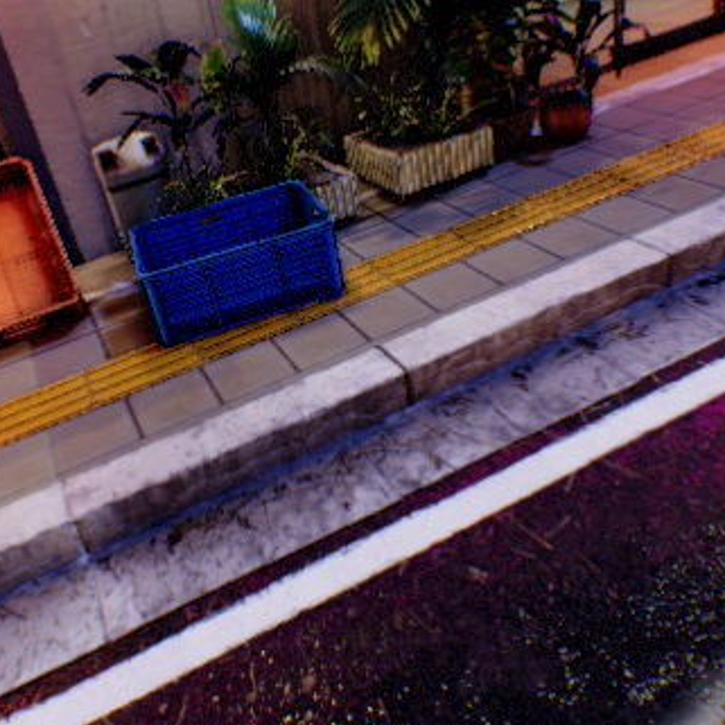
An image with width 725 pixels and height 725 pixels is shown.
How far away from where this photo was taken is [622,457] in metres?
2.74

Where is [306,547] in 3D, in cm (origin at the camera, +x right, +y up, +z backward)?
(-21, -63, -257)

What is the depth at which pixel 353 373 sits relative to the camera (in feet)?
9.79

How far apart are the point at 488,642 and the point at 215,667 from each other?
0.81 meters

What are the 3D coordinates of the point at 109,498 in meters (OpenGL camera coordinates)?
(-0.92, -0.48, -2.57)

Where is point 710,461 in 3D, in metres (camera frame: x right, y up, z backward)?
(1.16, -0.32, -2.68)

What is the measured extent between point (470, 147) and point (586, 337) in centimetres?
158

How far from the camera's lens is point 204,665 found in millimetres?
2251

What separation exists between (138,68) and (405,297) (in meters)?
1.71

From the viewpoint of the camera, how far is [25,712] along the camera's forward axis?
2.18 meters

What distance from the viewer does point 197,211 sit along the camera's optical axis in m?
3.65

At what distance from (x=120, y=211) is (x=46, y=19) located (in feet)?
3.59

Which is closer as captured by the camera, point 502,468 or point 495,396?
point 502,468

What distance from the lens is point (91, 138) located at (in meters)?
3.93

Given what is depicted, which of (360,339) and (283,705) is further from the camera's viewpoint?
(360,339)

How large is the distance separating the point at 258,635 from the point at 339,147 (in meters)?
3.35

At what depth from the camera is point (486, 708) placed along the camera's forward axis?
2.08 meters

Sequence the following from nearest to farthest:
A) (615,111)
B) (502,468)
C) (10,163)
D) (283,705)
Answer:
(283,705) < (502,468) < (10,163) < (615,111)

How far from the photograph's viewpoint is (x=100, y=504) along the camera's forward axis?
2549 millimetres

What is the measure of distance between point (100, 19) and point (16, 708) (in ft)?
10.8

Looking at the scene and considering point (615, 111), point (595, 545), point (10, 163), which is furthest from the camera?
point (615, 111)

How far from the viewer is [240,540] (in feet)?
8.55

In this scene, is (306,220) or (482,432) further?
(306,220)
